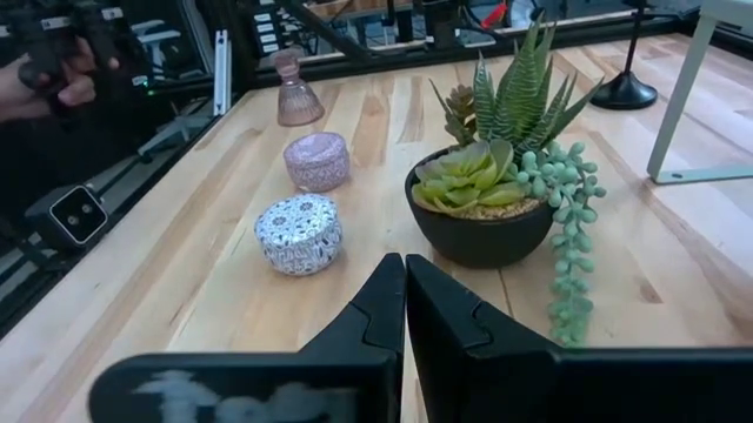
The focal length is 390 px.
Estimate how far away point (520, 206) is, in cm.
22.1
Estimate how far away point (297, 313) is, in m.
0.26
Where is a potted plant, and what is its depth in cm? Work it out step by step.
Position in the image: (500, 183)
Edges: (414, 167), (602, 188)
Apparent size = √((602 - 414)² + (188 - 167)²) = 189 px
Real size ≈ 11.8 cm
Distance from the camera = focal length × real size / apparent size = 390 × 11.8 / 189 = 24.3 cm
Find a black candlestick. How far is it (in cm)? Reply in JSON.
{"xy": [624, 94], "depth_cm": 41.9}
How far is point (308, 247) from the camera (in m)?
0.27
